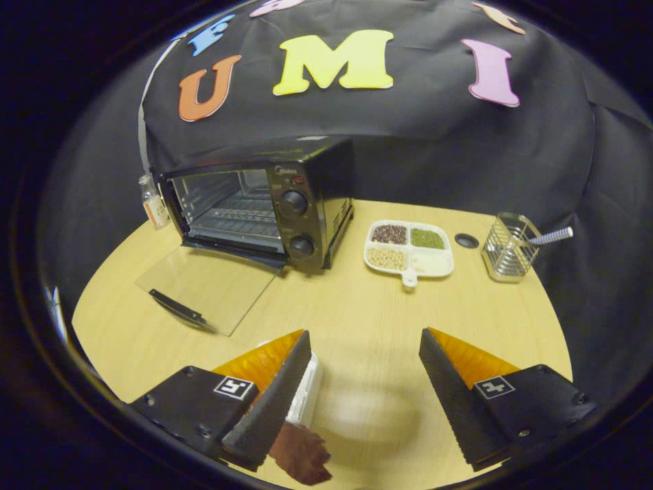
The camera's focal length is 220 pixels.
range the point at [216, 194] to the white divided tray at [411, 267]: 481 mm.
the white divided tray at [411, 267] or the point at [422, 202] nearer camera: The white divided tray at [411, 267].
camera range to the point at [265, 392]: 72 mm.
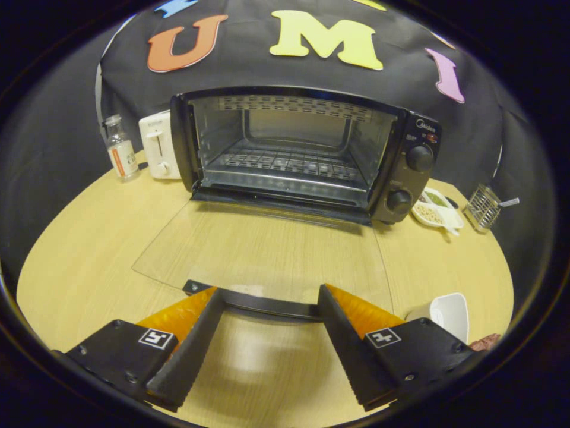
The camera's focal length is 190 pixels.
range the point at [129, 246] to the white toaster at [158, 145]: 227 mm.
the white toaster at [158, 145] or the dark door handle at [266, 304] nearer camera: The dark door handle.
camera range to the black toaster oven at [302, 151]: 388 mm.
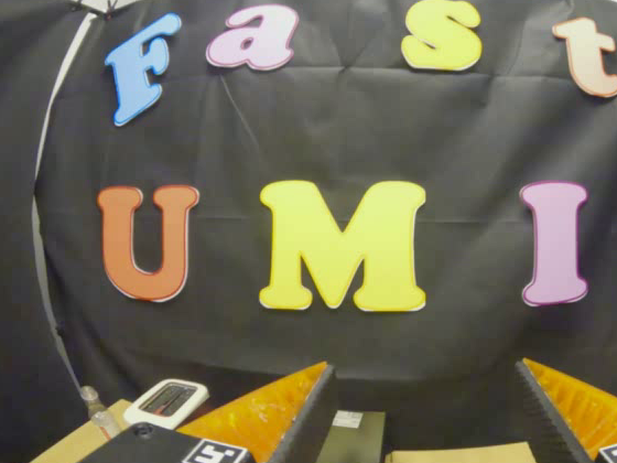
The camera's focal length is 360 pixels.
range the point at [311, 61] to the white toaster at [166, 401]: 908 mm.
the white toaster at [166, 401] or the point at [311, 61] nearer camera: The white toaster at [166, 401].
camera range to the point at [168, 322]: 791 mm.
